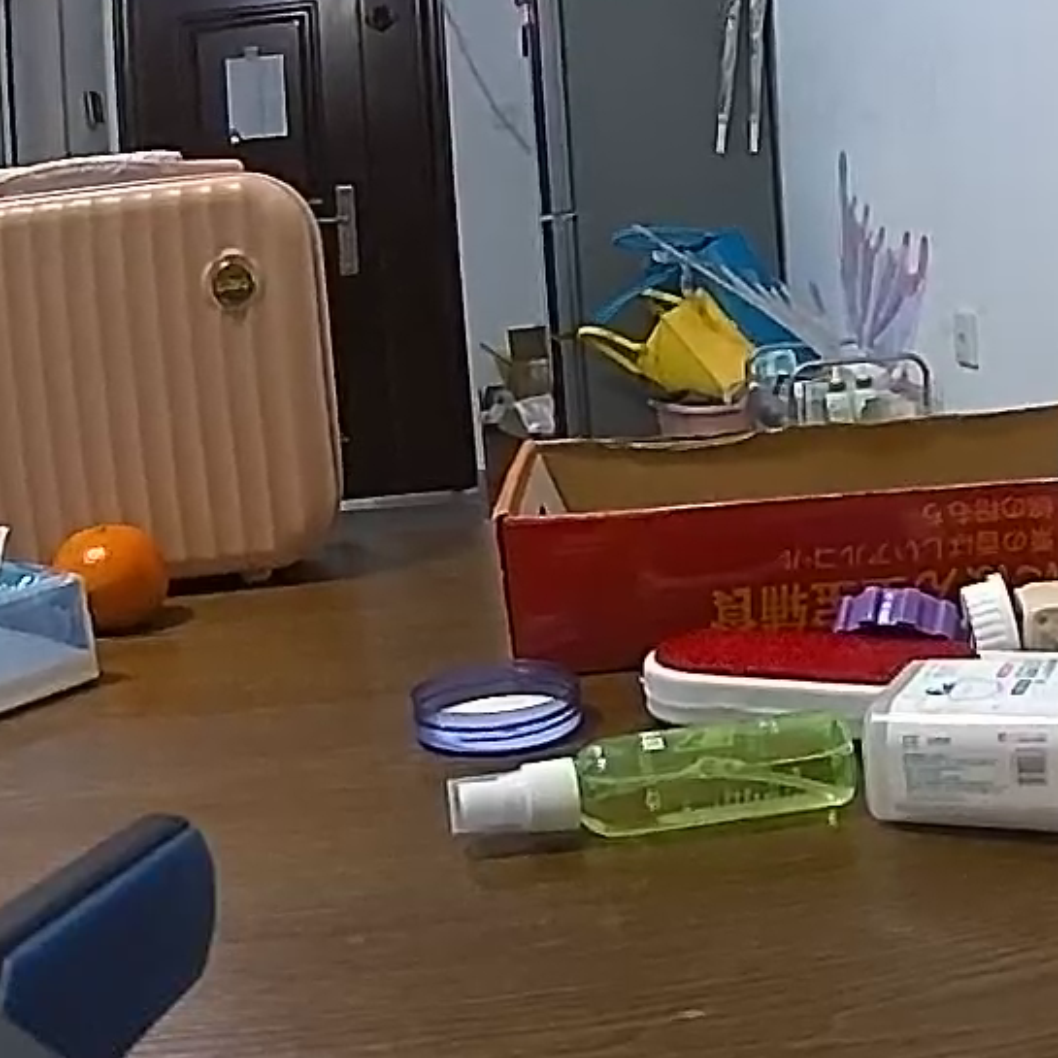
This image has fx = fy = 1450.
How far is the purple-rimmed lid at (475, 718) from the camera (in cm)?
56.0
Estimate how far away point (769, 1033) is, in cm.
33.3
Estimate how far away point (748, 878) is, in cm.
41.9
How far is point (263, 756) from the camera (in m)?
0.547
